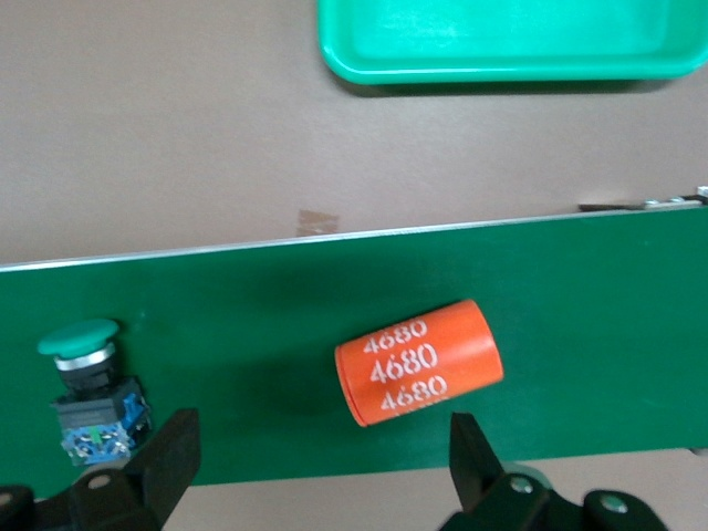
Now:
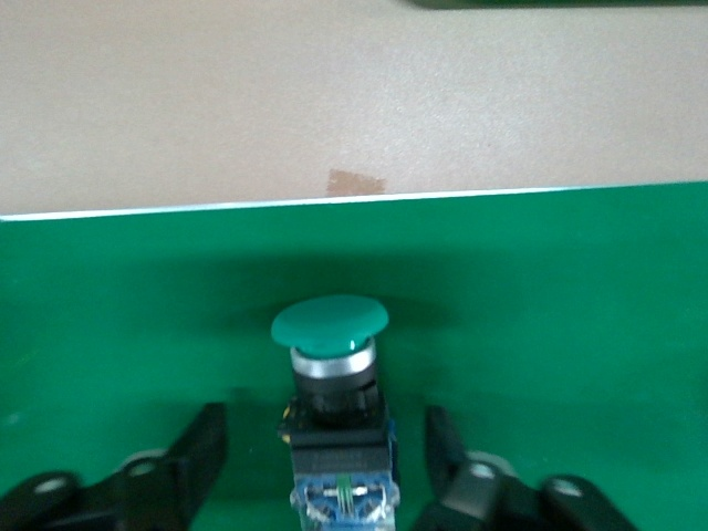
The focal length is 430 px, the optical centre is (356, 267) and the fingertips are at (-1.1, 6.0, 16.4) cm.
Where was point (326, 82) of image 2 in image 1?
[291, 150]
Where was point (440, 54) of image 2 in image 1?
[373, 128]
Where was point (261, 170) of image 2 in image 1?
[249, 212]
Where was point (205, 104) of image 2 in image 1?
[205, 167]
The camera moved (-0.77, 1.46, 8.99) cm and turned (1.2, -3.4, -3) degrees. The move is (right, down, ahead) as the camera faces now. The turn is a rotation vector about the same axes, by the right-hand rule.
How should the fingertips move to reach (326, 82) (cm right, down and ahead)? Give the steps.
Match in image 1: (291, 150)
Lens distortion: small
Without the rotation = (291, 150) rotated by (-1.2, 3.4, 3) degrees = (323, 158)
Shift in y = 158 - 82 = 76 px
Pixels from centre = 158 - 267 = -109 px
Depth = (focal length * move down - pixels from centre * move ahead) / shift = (430 * 1.46 - (-109) * 8.99) / 76 = (627.8 - (-979.91)) / 76 = 1607.71 / 76 = 21.2 cm
Right of the camera = (x - centre x) * depth / focal length = (326 - 356) * 21.2 / 430 = -1.5 cm
Down from the camera = (y - centre y) * depth / focal length = (82 - 267) * 21.2 / 430 = -9.1 cm
Offset = (right, down, depth) - fingertips = (-1.5, -9.1, 21.2) - (-1.1, 6.0, 16.4) = (-0.4, -15.1, 4.8) cm
Between the fingers? no
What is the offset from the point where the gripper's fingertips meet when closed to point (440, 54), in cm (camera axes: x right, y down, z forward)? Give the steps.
Match in image 1: (373, 128)
Lens distortion: small
Without the rotation = (373, 128) rotated by (-1.2, 3.4, 3) degrees = (405, 139)
Shift in y = 139 - 54 = 85 px
Pixels from centre = 139 - 267 = -128 px
Depth = (focal length * move down - pixels from centre * move ahead) / shift = (430 * 1.46 - (-128) * 8.99) / 85 = (627.8 - (-1150.72)) / 85 = 1778.52 / 85 = 20.9 cm
Right of the camera = (x - centre x) * depth / focal length = (440 - 356) * 20.9 / 430 = 4.1 cm
Down from the camera = (y - centre y) * depth / focal length = (54 - 267) * 20.9 / 430 = -10.4 cm
Offset = (right, down, depth) - fingertips = (4.1, -10.4, 20.9) - (-1.1, 6.0, 16.4) = (5.2, -16.4, 4.5) cm
Between the fingers? no
